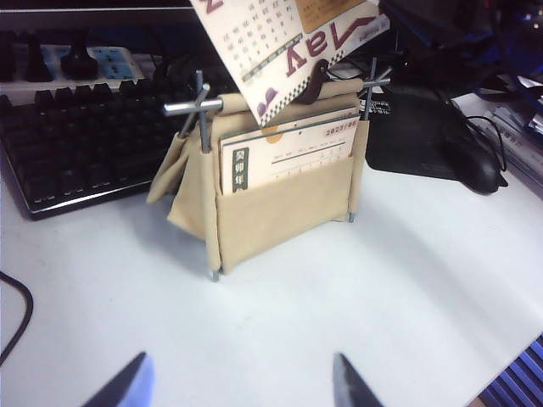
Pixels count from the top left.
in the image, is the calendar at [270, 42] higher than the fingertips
Yes.
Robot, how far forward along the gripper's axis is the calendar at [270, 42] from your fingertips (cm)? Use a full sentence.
Measured along the approach axis, the fingertips are short of the calendar at [270, 42] by 21.9 cm.
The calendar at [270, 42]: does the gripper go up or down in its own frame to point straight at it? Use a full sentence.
To aim directly at the calendar at [270, 42], the end effector must shift, in its own frame, up.
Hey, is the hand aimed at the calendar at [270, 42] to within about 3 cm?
no
